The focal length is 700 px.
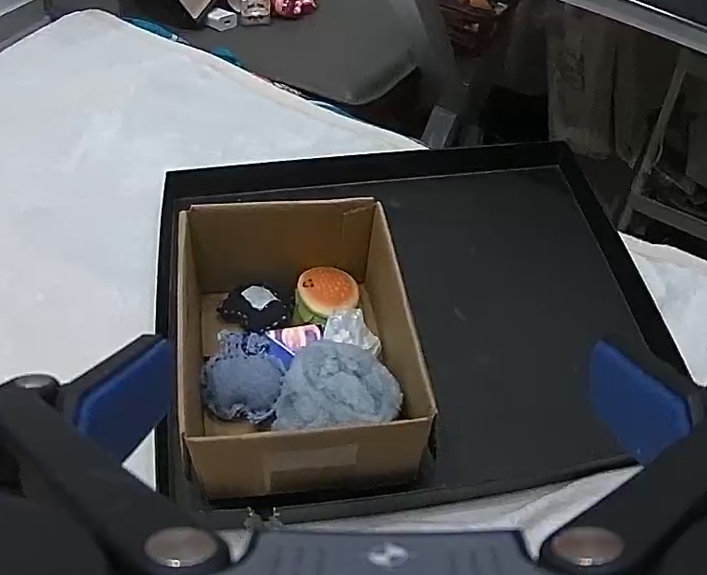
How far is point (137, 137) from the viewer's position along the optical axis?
0.740 meters

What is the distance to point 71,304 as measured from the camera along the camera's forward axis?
579mm

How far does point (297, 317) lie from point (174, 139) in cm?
29.6

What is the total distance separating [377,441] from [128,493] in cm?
35.9

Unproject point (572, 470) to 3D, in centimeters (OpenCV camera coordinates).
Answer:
(15.5, 13.6, 47.6)

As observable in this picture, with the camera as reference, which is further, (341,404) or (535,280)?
(535,280)

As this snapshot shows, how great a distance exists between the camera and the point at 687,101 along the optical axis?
1.023 m

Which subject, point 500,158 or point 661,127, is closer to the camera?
point 500,158

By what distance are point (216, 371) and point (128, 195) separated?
0.894ft

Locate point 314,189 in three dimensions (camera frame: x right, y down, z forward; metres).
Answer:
(-0.039, -0.097, 0.686)

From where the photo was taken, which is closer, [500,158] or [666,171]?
[500,158]

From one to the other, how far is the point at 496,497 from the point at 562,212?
0.322m

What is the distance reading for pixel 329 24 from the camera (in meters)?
0.996

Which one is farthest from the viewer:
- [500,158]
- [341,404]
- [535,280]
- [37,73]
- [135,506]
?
[37,73]

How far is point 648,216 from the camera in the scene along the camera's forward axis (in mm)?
1080

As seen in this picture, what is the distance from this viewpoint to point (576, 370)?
21.96 inches

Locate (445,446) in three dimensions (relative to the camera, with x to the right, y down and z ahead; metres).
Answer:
(0.068, 0.121, 0.512)

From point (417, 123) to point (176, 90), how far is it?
18.03 inches

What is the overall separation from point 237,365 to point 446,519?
18.3 centimetres

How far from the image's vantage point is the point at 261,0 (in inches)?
38.65

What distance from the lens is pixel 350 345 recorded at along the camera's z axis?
19.03 inches

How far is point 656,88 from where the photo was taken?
0.898 metres

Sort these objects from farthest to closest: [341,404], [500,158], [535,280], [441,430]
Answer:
[500,158] → [535,280] → [441,430] → [341,404]
